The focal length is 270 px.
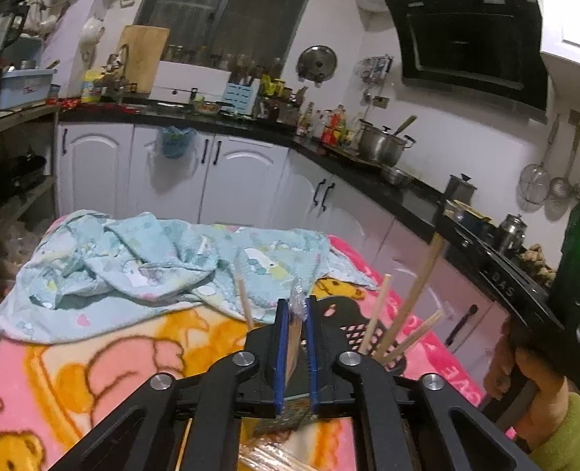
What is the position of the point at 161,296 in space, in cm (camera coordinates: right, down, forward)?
(-19.5, 9.1, 36.0)

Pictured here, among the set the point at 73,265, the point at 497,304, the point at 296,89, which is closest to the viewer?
the point at 73,265

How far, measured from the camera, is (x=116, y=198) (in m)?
1.15

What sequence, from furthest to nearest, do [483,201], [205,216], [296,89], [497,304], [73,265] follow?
[296,89], [205,216], [483,201], [497,304], [73,265]

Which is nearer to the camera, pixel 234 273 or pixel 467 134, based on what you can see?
pixel 234 273

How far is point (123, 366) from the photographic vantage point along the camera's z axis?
0.26 meters

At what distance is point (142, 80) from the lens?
4.240 ft

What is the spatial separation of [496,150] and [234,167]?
128.9 centimetres

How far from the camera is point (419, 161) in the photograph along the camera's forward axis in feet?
4.21

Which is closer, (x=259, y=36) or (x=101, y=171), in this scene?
(x=101, y=171)

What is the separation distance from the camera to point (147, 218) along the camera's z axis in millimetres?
472

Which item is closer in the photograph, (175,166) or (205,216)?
(175,166)

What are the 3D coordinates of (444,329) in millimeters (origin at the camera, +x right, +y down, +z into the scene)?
(394, 235, 564)

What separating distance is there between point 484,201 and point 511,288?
110.3 cm

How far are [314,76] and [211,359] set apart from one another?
1956 millimetres

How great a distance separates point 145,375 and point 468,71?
58.79 inches

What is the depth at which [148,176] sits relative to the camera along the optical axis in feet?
3.85

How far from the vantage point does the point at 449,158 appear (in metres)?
1.11

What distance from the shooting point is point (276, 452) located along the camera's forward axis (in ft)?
0.74

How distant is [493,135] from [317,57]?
1.31 meters

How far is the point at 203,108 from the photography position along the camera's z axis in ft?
4.62

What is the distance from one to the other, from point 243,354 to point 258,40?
81.45 inches

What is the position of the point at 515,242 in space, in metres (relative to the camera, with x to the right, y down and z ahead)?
(0.740, 0.014, 0.638)
